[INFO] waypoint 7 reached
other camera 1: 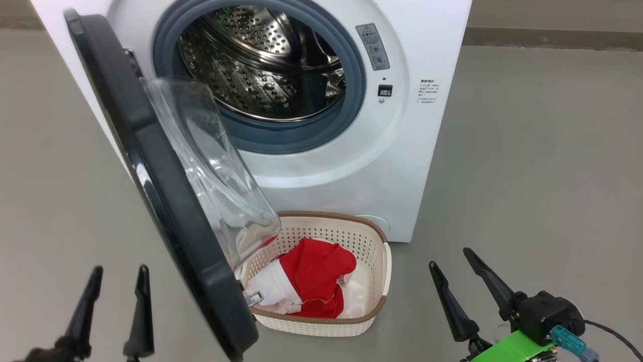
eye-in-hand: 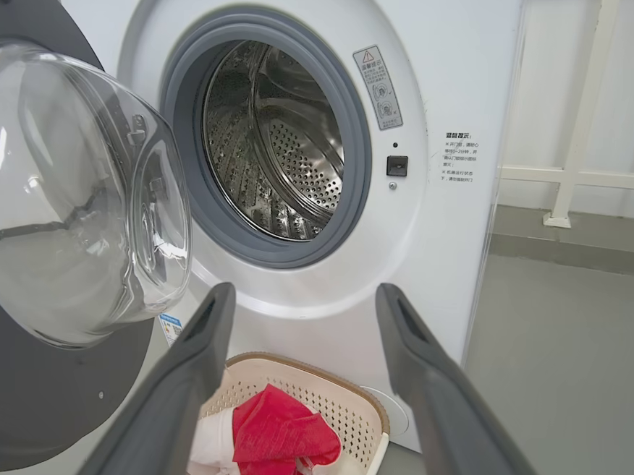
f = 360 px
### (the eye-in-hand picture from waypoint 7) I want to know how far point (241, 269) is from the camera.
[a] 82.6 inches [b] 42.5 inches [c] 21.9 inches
c

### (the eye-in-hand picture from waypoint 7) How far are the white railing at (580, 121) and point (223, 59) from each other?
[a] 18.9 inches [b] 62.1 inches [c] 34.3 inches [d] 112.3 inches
c

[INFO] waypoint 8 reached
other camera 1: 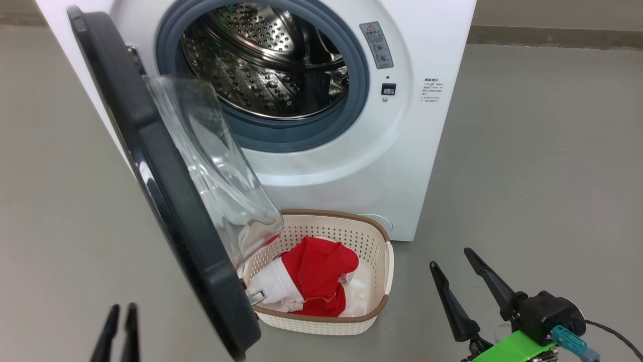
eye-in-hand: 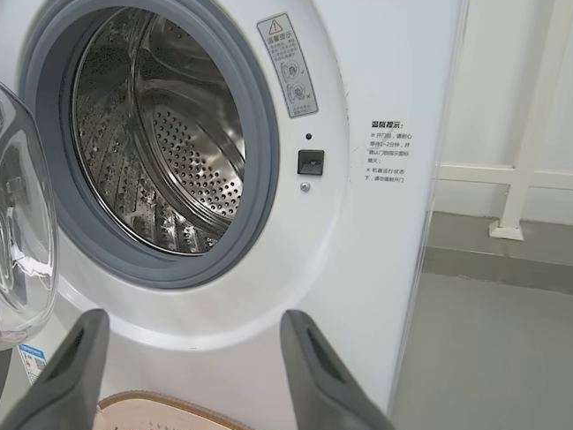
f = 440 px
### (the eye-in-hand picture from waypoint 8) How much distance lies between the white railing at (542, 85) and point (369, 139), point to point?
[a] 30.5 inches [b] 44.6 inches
a

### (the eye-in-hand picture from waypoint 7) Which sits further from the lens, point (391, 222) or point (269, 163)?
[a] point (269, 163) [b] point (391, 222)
a

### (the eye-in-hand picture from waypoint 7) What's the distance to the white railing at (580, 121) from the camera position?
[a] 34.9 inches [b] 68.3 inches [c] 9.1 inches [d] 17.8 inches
a

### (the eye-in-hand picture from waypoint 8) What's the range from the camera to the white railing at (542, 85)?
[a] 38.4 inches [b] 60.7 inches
a

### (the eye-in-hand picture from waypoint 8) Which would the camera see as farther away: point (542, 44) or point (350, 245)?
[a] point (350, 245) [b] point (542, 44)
b

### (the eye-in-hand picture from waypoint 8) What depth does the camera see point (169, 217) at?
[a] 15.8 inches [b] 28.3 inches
b

